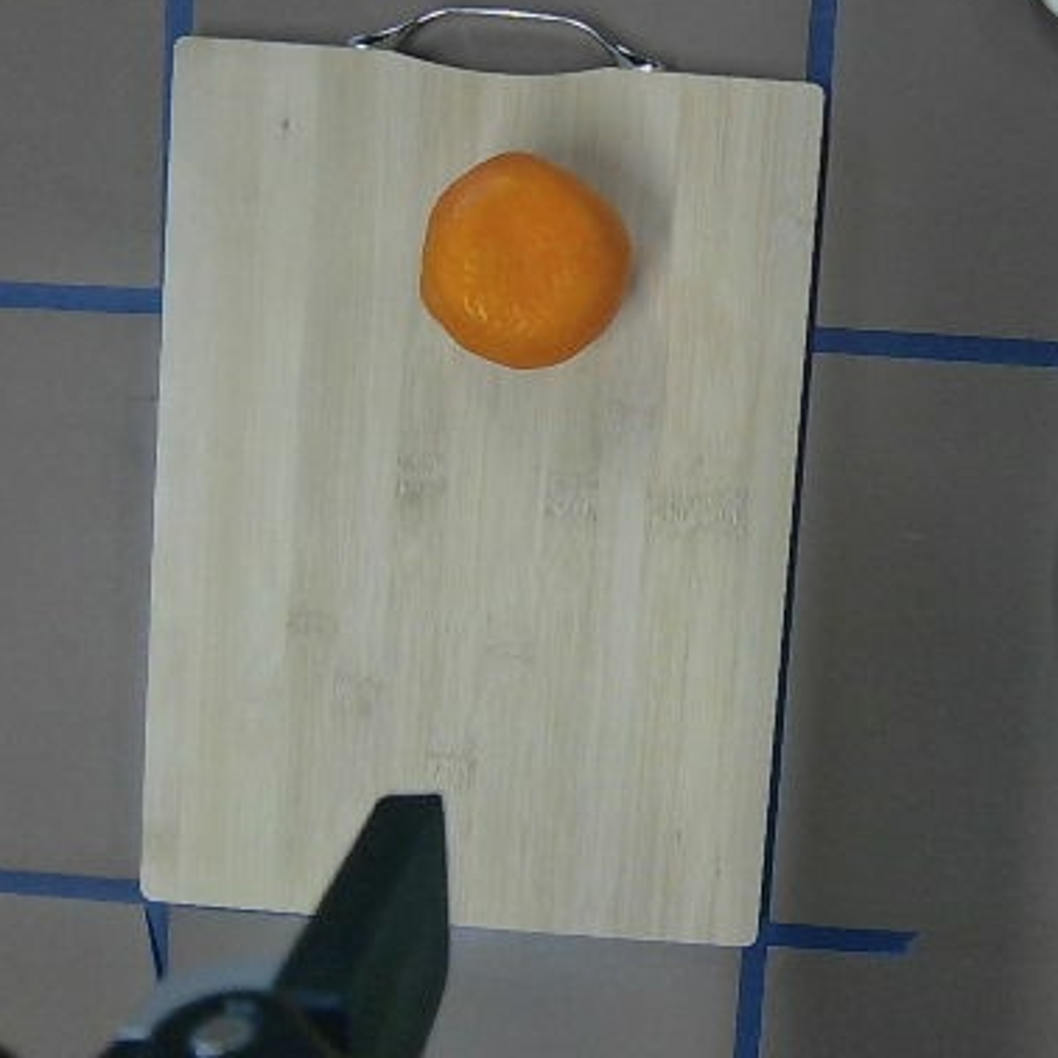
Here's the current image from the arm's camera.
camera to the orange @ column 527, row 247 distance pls Around 42.7 cm.
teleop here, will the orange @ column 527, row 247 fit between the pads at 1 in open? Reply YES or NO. NO.
